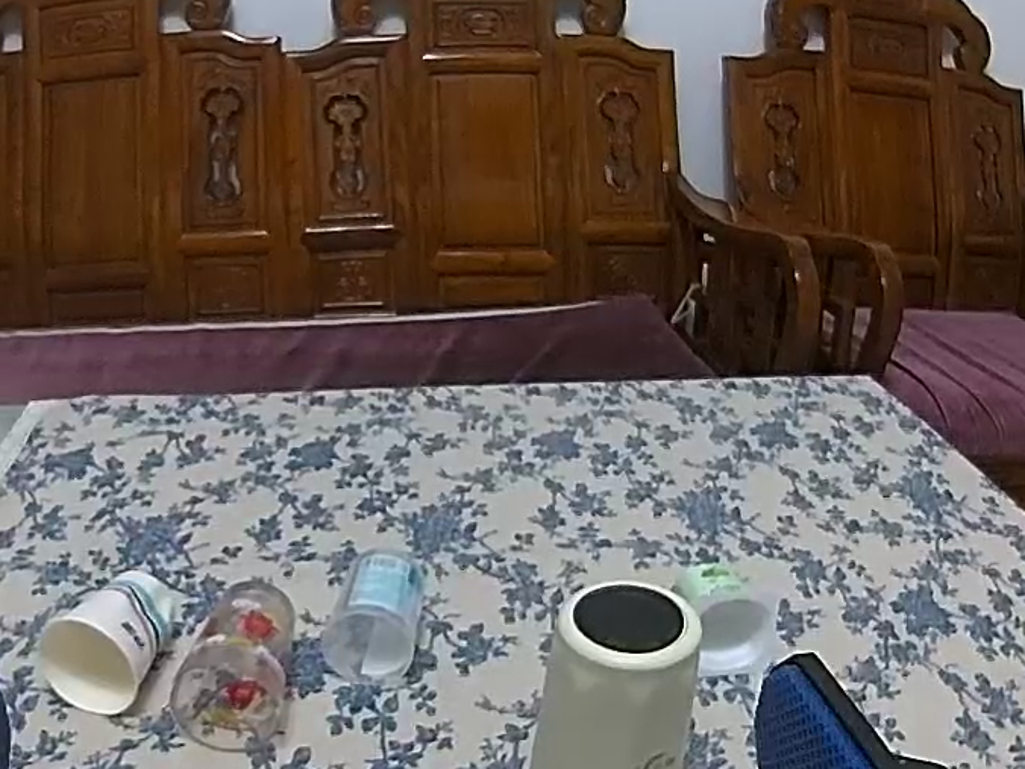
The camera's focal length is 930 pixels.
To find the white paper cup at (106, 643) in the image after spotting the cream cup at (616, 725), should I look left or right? Left
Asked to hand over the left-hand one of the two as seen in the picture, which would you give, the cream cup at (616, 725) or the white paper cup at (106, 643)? The white paper cup
